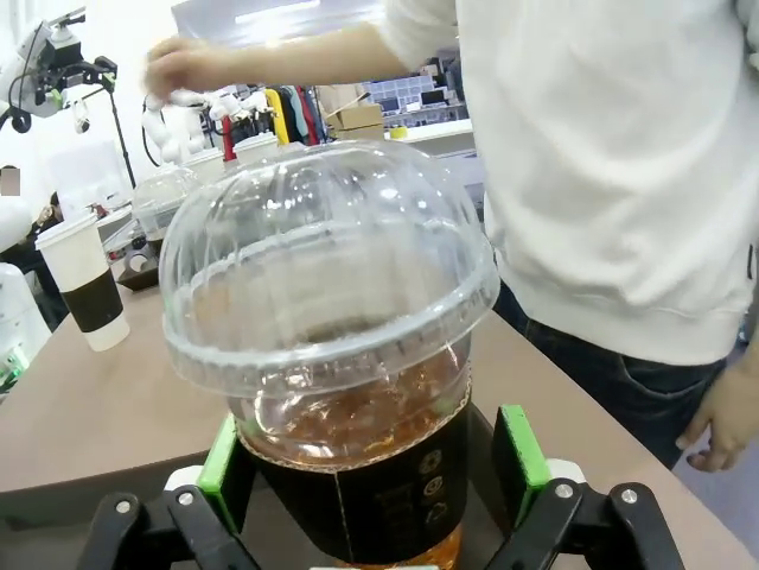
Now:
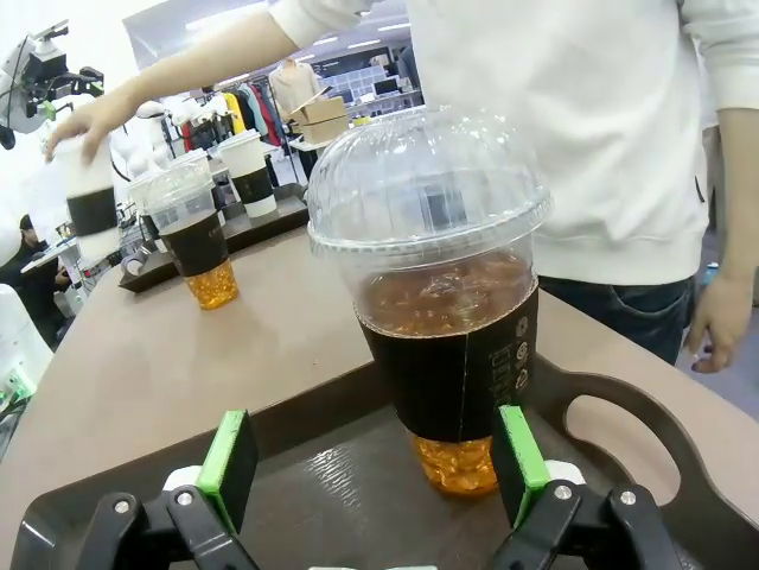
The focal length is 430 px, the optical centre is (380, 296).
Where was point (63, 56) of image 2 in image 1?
[77, 44]
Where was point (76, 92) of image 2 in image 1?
[88, 81]
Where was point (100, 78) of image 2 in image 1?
[113, 70]
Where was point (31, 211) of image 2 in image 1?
[59, 188]
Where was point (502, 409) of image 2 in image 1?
on the gripper
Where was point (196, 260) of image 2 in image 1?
hidden
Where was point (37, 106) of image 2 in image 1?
[45, 94]
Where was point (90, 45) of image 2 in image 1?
[137, 29]
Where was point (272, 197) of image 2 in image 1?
hidden
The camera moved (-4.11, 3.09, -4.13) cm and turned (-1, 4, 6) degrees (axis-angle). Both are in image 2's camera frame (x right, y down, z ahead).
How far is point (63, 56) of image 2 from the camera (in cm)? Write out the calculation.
In image 1: (77, 44)
Lens distortion: too large to triangulate
Depth by eye ≈ 47.7 cm
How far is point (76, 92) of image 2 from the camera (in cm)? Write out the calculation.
In image 1: (88, 81)
Lens distortion: too large to triangulate
Depth by eye ≈ 51.0 cm
